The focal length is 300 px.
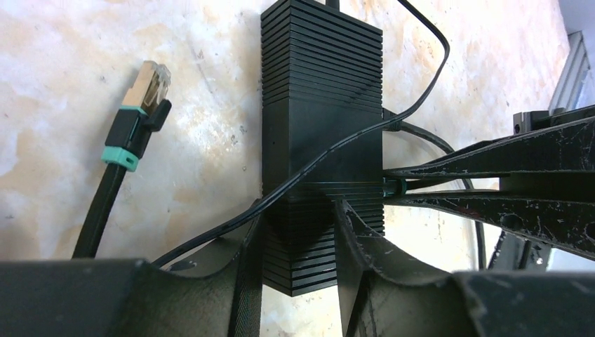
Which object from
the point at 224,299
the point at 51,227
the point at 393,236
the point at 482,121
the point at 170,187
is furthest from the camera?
the point at 482,121

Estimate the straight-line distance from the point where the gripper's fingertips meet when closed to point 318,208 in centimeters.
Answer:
0.9

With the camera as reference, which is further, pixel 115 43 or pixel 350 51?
pixel 350 51

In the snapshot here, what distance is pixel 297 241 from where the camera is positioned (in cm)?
13.9

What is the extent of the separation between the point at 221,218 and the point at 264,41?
9.2cm

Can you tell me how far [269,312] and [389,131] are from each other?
143 millimetres

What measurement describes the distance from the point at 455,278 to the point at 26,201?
13.2 cm

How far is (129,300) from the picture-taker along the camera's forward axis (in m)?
0.034

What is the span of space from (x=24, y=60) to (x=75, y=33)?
0.019 meters

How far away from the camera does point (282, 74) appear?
144mm

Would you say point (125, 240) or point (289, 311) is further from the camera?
point (289, 311)

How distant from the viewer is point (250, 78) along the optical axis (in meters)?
0.155

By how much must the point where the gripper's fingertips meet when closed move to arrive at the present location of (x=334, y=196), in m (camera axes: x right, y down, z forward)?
(0.016, -0.005, 0.002)

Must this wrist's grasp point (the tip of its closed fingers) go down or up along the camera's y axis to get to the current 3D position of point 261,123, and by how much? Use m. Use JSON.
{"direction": "up", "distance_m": 0.042}

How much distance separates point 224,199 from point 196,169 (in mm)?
19

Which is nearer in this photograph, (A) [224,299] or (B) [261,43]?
(A) [224,299]

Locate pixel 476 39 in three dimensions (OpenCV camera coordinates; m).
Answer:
(0.177, -0.131, 0.306)

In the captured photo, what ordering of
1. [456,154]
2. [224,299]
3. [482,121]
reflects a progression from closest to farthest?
[224,299] < [456,154] < [482,121]

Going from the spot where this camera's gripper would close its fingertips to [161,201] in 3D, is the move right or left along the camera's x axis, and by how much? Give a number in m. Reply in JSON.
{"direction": "left", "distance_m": 0.060}

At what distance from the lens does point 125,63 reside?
0.122 m

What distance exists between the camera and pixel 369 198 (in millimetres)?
164

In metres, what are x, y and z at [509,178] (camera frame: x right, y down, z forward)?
(0.109, 0.005, 0.158)

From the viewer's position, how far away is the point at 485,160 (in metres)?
0.155

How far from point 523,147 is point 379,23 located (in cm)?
13.1

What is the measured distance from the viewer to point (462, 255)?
273 millimetres

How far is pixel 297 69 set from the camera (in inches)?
5.58

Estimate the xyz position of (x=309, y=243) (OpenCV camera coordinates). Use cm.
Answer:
(0.3, 3.5, 14.2)
